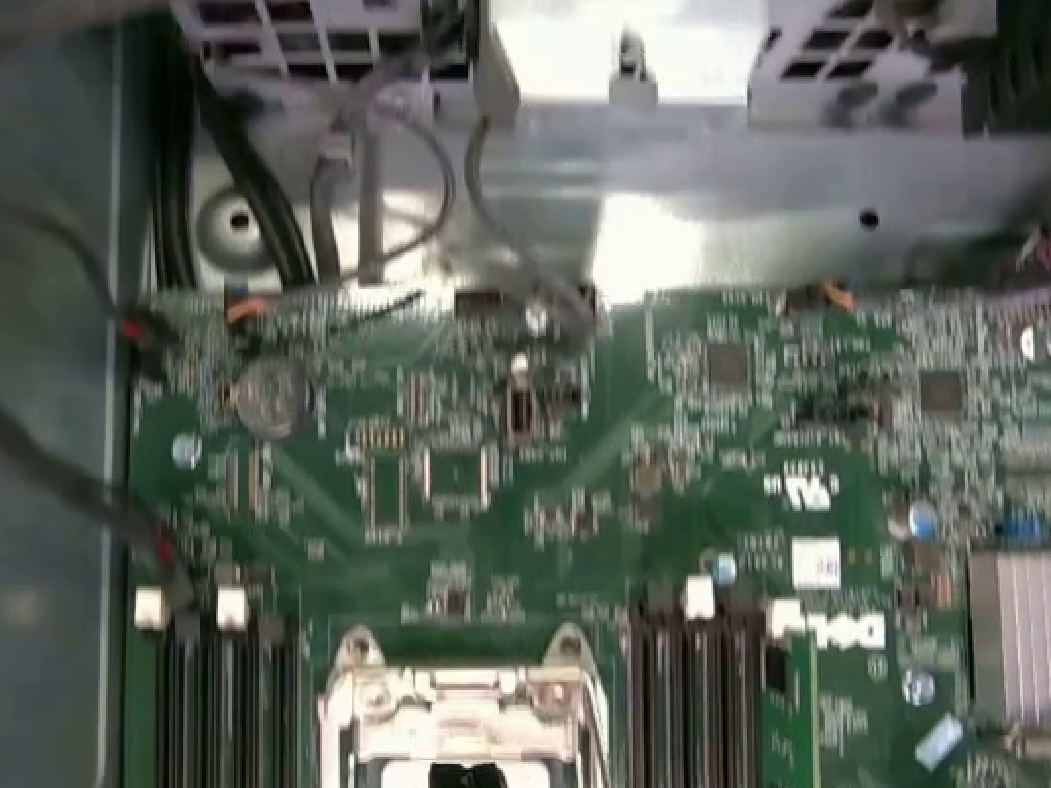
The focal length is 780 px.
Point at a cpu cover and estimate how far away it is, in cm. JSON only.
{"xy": [466, 708], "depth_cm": 19.8}
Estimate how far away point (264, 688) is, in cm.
20.3
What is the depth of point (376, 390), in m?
0.210
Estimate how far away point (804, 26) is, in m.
0.196
